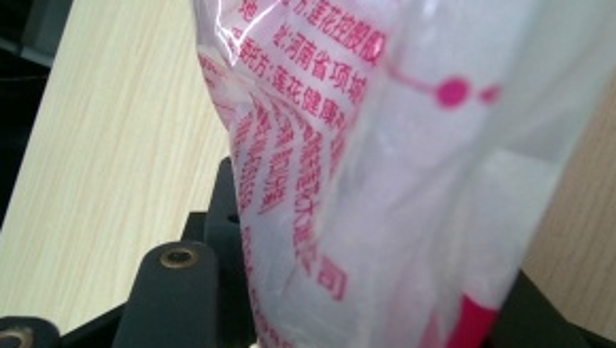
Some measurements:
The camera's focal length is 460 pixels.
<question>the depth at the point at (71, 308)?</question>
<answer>11.4 in</answer>
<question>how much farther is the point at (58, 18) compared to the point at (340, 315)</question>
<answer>54.6 in</answer>
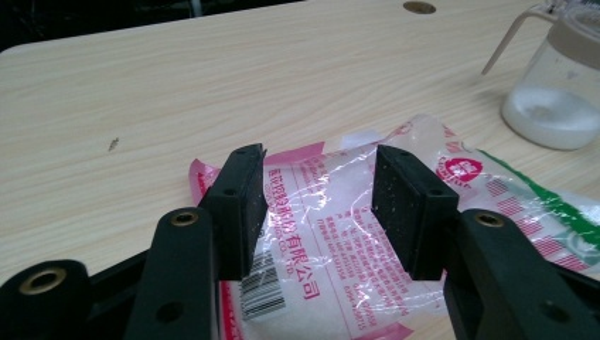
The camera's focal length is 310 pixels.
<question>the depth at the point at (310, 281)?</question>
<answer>6.0 in</answer>
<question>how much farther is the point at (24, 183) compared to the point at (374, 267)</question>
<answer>2.7 in</answer>
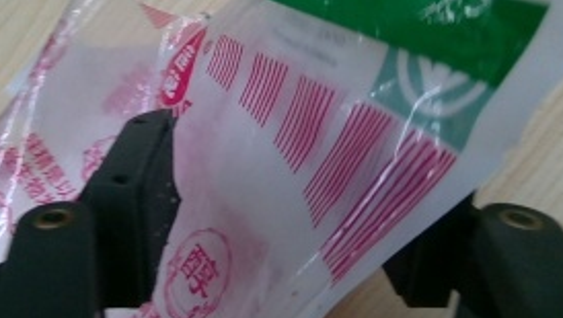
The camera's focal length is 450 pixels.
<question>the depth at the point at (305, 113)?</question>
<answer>3.3 in</answer>
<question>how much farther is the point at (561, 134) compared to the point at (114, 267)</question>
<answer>2.0 in</answer>
